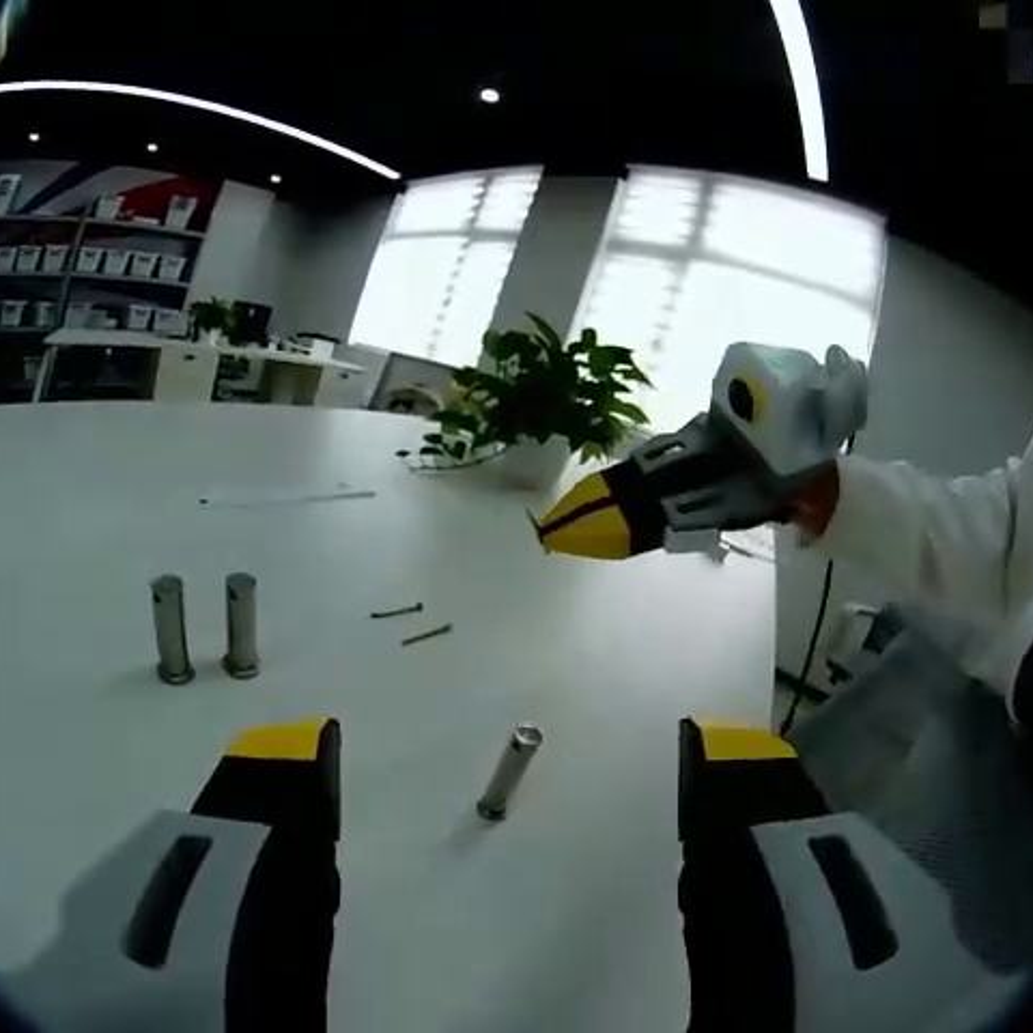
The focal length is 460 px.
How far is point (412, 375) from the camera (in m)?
2.161
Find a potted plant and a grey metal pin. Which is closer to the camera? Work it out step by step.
Potted plant: pixel (549, 399), depth ≈ 90.5 cm
Grey metal pin: pixel (239, 661), depth ≈ 24.3 cm
Compare the depths: 24.3 < 90.5
Answer: grey metal pin
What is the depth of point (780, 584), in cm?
208.8
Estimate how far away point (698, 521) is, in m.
0.227
